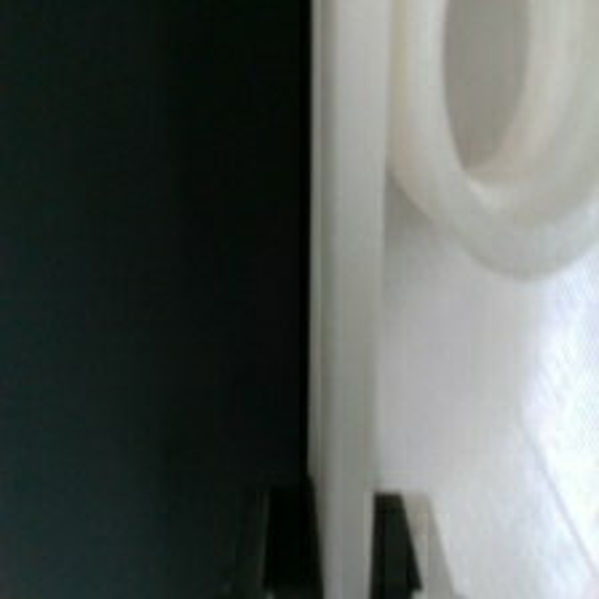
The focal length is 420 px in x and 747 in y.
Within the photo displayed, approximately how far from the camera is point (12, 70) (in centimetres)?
9.4

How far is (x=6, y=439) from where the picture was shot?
4.09 inches

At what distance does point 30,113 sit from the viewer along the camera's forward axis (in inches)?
3.78

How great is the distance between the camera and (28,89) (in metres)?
0.095

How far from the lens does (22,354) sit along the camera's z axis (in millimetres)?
102

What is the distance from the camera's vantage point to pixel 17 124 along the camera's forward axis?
0.314 ft
